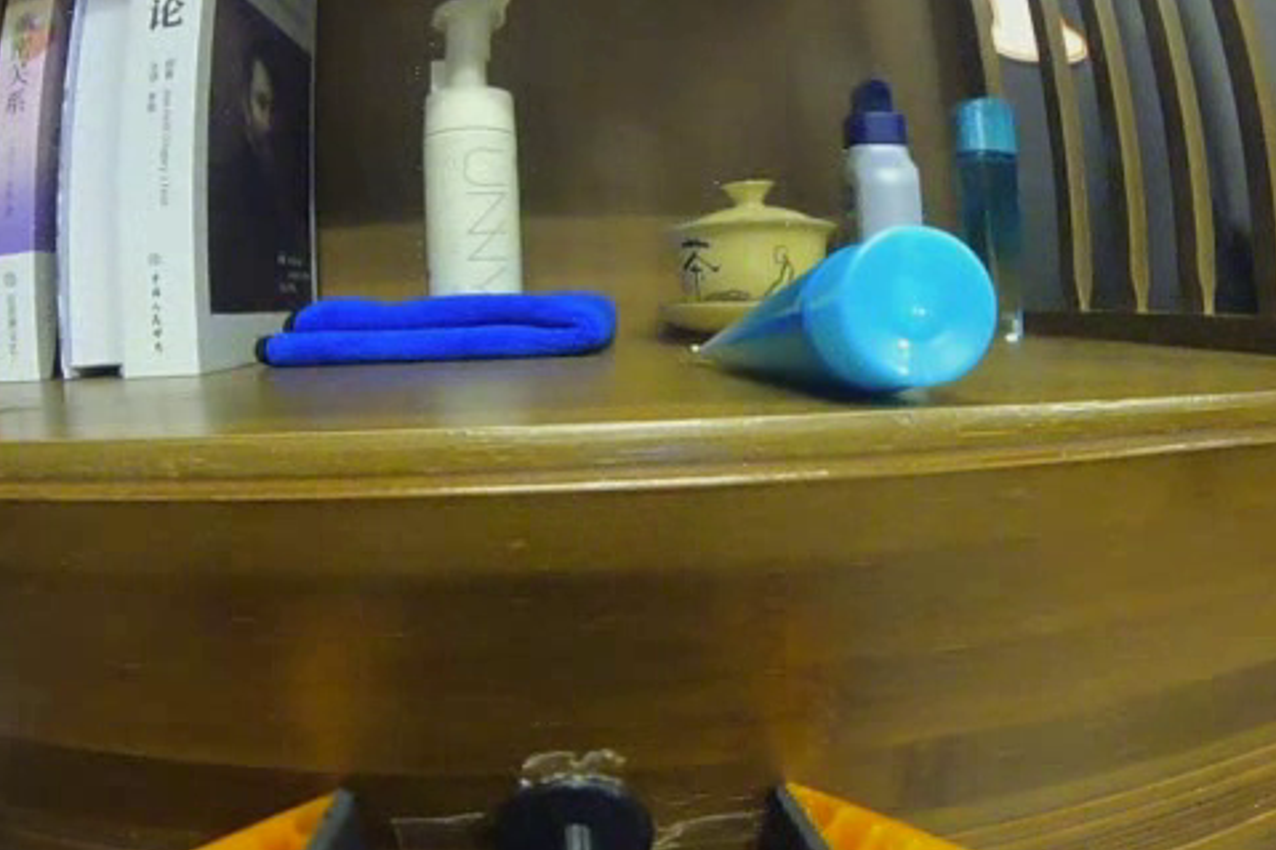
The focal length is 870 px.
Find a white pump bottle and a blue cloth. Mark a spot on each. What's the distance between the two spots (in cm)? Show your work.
White pump bottle: pixel (464, 105), depth ≈ 36.3 cm
Blue cloth: pixel (454, 326), depth ≈ 33.2 cm
Gap across the image ≈ 12.1 cm
Depth gap = 36.3 - 33.2 = 3.1 cm
Distance = sqrt(gap across the image^2 + depth gap^2) = sqrt(12.1^2 + 3.1^2) = 12.5 cm
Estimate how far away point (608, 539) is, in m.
0.13
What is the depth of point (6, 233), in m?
0.32
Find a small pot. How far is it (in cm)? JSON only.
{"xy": [749, 246], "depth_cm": 35.8}
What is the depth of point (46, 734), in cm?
14.0
